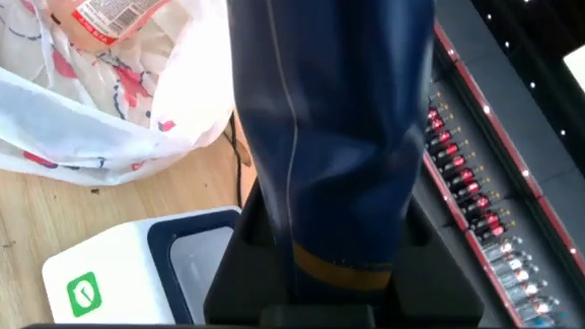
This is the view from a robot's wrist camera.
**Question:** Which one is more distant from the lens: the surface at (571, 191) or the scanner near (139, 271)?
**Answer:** The surface at (571, 191)

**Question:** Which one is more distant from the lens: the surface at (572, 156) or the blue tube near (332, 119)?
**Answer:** The surface at (572, 156)

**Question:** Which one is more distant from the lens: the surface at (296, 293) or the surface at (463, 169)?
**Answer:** The surface at (463, 169)

